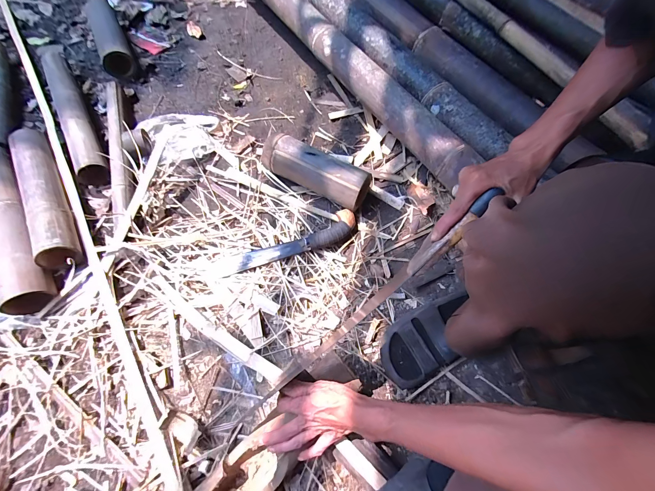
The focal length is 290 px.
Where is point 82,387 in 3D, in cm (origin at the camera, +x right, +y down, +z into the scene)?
(-44.9, 26.1, 53.0)

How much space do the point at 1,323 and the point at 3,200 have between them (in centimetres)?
26.7

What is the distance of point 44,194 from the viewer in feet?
2.052

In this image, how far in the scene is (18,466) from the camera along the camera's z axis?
48.1 cm

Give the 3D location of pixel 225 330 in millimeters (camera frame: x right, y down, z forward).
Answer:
(-200, 167, 569)

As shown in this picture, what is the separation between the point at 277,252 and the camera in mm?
614

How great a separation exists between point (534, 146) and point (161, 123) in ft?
2.805

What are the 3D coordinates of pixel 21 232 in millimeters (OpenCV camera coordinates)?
(-629, -27, 594)

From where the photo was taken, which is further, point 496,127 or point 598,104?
point 496,127

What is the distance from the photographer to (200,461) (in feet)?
1.590

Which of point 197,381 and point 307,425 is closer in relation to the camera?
point 307,425

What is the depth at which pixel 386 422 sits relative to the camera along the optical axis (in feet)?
1.106

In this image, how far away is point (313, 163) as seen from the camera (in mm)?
645

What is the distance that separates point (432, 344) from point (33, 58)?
1.455 metres

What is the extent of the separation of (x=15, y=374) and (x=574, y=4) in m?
1.575

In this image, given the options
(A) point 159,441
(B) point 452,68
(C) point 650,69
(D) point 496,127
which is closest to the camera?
(C) point 650,69

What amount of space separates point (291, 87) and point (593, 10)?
844mm

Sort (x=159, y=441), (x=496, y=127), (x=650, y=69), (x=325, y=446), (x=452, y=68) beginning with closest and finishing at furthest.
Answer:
1. (x=650, y=69)
2. (x=325, y=446)
3. (x=159, y=441)
4. (x=496, y=127)
5. (x=452, y=68)

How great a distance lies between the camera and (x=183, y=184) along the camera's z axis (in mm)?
721

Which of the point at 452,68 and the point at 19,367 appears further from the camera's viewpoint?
the point at 452,68

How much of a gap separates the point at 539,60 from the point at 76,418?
3.764 feet

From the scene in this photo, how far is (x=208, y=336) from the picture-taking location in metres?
0.565

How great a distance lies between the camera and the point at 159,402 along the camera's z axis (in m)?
0.504
